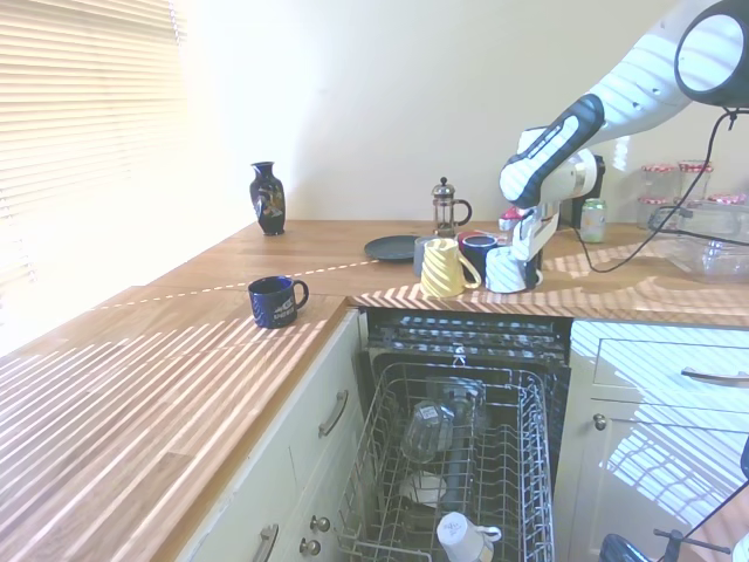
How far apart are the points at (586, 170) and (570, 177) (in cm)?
3.4
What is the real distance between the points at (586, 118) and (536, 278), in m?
0.44
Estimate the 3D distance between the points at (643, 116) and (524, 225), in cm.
32.2
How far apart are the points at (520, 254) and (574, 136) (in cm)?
30.1
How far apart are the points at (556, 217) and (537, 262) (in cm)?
12.1
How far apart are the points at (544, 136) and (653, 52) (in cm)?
18.9
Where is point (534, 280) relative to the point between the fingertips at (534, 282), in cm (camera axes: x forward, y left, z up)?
-1.4, 0.5, 0.5
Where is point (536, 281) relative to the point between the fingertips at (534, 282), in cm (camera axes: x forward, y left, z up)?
-1.6, 0.0, 0.3
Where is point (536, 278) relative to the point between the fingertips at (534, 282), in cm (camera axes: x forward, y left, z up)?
-2.2, 0.2, 1.1
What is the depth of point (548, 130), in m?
0.74
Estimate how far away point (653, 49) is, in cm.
57.9
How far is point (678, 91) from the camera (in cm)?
59.2
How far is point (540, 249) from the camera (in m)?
1.02
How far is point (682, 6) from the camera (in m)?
0.54
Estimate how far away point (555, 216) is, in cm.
104.7
